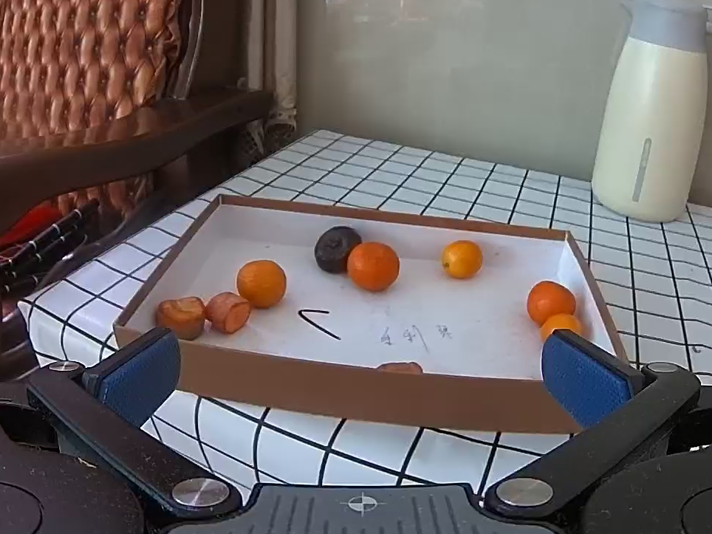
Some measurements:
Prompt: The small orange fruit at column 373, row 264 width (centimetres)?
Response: Around 4.2 centimetres

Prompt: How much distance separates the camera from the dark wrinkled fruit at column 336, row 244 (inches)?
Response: Around 18.7 inches

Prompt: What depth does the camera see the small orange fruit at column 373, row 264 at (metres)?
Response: Around 0.446 metres

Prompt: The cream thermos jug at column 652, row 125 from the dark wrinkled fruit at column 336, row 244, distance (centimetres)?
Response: Around 39.6 centimetres

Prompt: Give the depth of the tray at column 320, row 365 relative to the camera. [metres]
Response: Around 0.309 metres

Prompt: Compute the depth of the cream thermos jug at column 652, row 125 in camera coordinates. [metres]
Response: Around 0.580 metres

